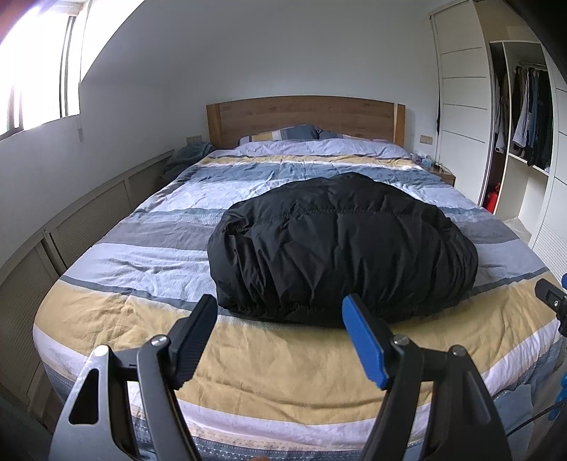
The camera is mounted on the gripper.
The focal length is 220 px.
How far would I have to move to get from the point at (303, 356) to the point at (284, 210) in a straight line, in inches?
9.2 inches

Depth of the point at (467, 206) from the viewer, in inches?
26.8 inches

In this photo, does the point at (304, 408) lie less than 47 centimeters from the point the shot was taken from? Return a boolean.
true

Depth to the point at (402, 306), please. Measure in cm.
27.0 centimeters

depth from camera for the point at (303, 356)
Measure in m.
0.276 meters

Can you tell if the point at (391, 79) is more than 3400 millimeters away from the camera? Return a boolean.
false

